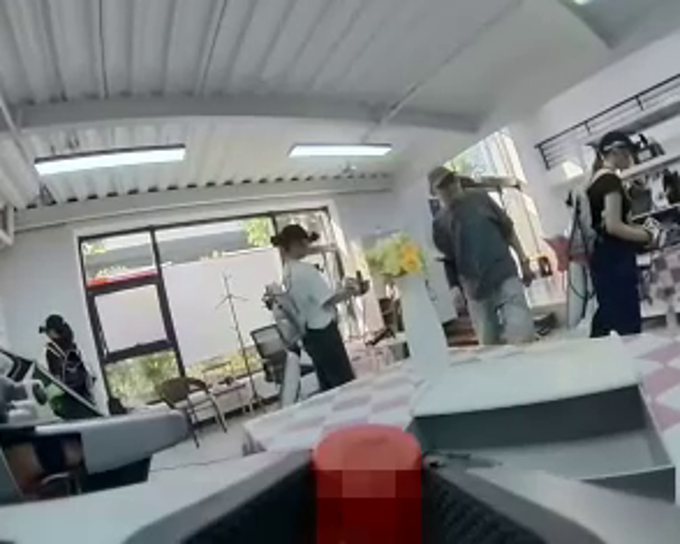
Based on this photo, what's the distance between pixel (267, 440) and pixel (523, 15) (cm)? Approx. 349 centimetres
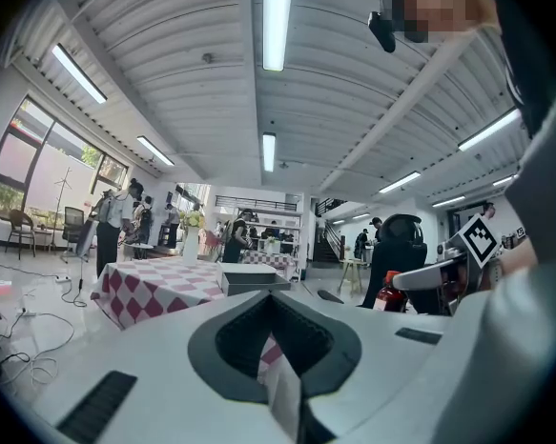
Based on this photo, what's the distance between pixel (216, 174) and pixel (180, 110) (cm)? Approx. 263 centimetres
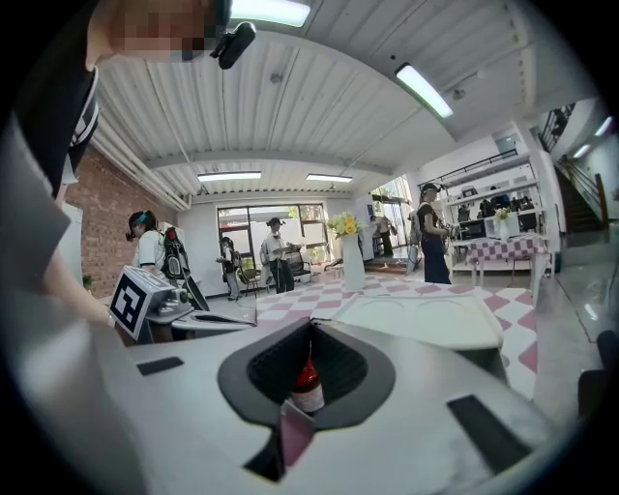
Based on this photo, what's the distance between pixel (272, 189) and pixel (325, 254) (cm)? Approx. 270 centimetres
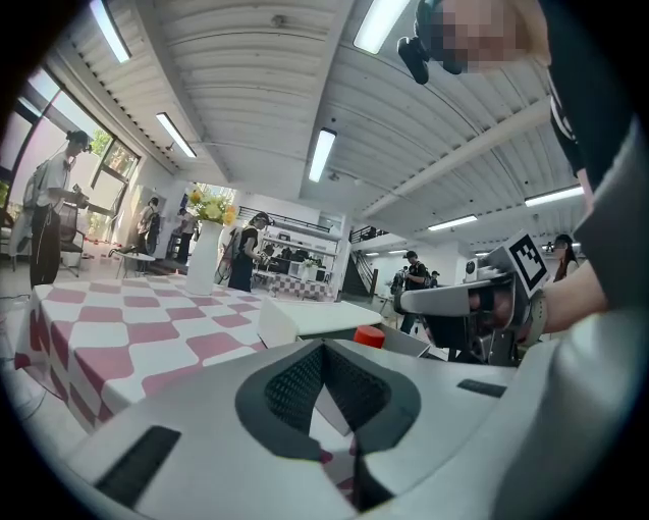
Based on this photo, what's the distance between pixel (381, 204) and pixel (454, 154) (cm)? Approx. 201 centimetres
